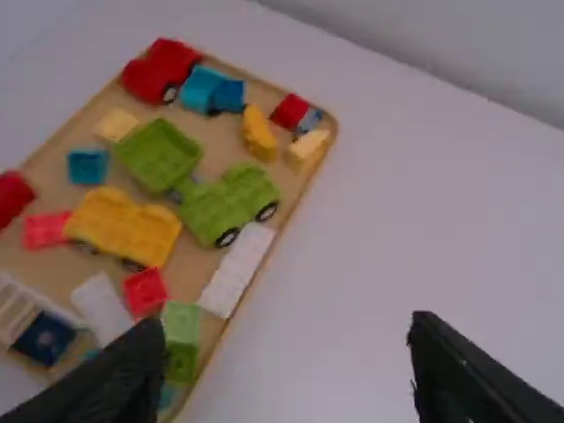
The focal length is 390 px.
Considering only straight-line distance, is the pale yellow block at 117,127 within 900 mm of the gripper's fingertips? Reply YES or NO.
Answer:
YES.
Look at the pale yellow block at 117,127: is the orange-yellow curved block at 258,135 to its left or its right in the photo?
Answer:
right
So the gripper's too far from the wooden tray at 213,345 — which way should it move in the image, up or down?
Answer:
down
